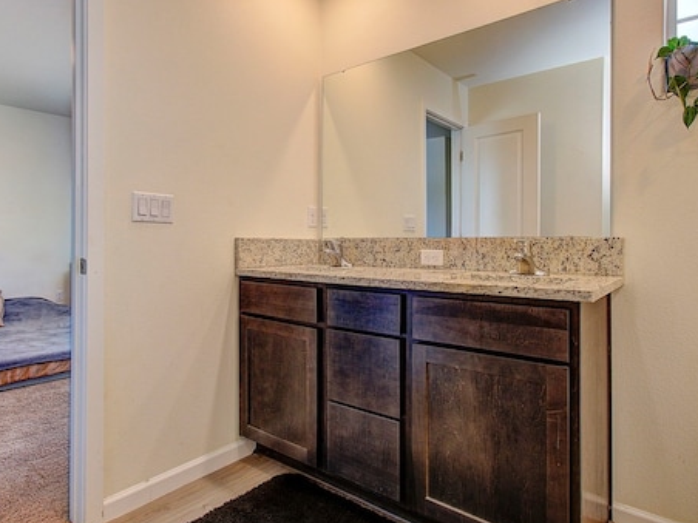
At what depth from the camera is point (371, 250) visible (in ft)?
7.44

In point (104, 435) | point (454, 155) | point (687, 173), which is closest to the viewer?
point (687, 173)

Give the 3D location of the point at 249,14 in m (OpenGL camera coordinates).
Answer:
(-0.48, 1.21, -2.07)

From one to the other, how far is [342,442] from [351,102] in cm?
170

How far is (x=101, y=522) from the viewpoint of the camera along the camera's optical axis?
1626 millimetres

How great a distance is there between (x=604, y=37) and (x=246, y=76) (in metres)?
1.54

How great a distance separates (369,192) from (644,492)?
1.69 metres

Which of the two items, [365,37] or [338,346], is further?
[365,37]

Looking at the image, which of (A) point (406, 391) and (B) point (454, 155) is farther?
(B) point (454, 155)

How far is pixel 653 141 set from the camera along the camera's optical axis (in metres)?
1.43

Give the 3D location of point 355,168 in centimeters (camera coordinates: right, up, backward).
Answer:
(4, 52, -237)

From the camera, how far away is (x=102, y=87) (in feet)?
5.20

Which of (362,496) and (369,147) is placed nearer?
(362,496)

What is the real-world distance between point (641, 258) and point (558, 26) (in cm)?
95

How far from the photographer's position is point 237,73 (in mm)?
2035

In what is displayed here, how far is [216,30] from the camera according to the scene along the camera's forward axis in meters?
1.95

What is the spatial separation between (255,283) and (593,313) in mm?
1368

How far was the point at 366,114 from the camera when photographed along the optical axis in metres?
2.32

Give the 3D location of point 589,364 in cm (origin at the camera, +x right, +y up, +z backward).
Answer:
(71, -30, -126)

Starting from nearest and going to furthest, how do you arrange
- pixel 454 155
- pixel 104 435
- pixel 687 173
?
pixel 687 173 < pixel 104 435 < pixel 454 155

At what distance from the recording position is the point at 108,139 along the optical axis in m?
1.61

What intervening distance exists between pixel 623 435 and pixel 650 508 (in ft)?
0.79

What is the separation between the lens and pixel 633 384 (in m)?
1.51
